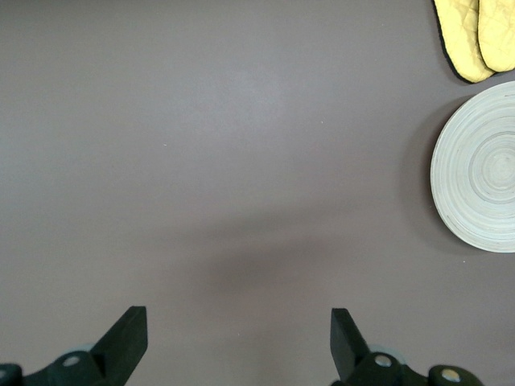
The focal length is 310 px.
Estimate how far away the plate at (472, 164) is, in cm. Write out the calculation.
Real size ≈ 26.1 cm
Edge pixels: (472, 97), (472, 244)
Apparent size = 244 - 97 = 147 px
Depth = focal length × real size / apparent size = 310 × 26.1 / 147 = 55.0 cm
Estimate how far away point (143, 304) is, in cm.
59.3
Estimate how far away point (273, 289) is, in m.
0.593
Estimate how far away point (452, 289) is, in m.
0.602
